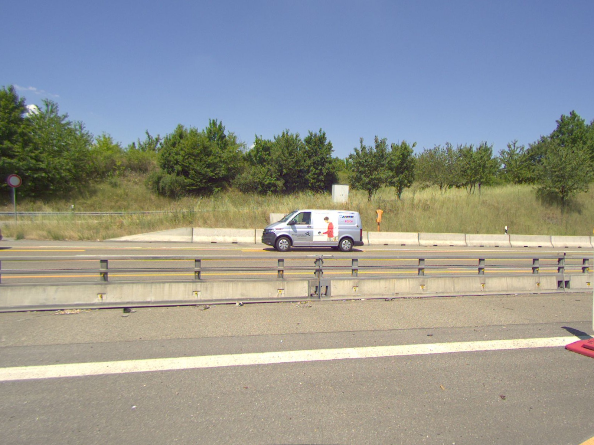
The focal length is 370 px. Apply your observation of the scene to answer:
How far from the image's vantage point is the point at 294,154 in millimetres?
46791

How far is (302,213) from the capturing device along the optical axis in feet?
86.0

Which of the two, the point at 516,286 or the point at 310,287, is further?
the point at 516,286

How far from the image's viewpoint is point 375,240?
1760cm

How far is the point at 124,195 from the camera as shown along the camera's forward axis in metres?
36.4

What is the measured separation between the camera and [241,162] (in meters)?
45.6

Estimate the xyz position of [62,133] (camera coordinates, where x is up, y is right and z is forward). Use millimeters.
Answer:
(8450, -23137, 36938)

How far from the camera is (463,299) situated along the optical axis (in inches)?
277

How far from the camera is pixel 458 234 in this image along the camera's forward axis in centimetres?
2423

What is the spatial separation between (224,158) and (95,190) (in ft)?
43.3

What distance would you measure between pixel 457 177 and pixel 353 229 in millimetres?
22343

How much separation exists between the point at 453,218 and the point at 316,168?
20615 millimetres

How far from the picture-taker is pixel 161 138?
39590mm

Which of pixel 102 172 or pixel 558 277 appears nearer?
pixel 558 277

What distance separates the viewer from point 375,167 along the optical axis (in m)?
30.5

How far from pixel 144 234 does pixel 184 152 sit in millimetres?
21017

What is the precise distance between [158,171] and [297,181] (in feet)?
53.7

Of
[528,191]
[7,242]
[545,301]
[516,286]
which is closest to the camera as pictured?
[545,301]

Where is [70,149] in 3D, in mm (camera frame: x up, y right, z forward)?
(6261, -20218, 33438)

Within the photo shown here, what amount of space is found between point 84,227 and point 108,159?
1889 centimetres

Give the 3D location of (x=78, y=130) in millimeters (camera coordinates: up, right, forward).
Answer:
(8713, -21441, 36688)

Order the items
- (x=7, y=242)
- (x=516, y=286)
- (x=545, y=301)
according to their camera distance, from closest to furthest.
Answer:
(x=545, y=301), (x=516, y=286), (x=7, y=242)

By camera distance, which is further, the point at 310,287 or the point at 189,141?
the point at 189,141
